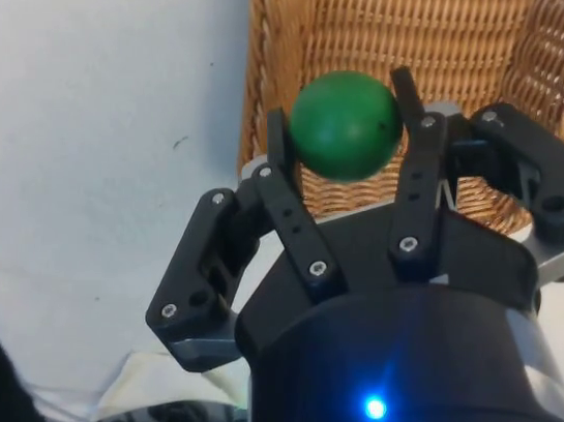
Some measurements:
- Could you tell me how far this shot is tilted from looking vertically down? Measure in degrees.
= 44
